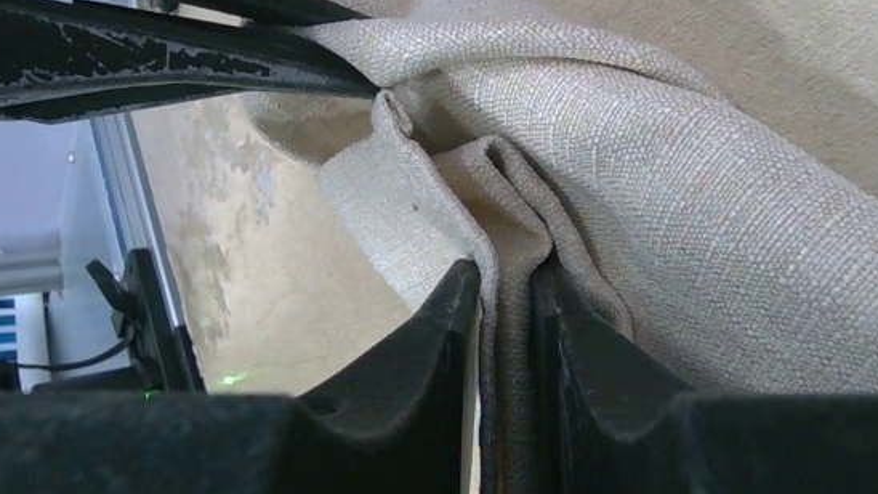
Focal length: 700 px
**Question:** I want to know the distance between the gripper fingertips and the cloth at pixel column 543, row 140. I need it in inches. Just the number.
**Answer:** 1.5

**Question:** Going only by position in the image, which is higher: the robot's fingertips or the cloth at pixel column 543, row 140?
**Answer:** the cloth at pixel column 543, row 140

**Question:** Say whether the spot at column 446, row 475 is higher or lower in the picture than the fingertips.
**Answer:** lower

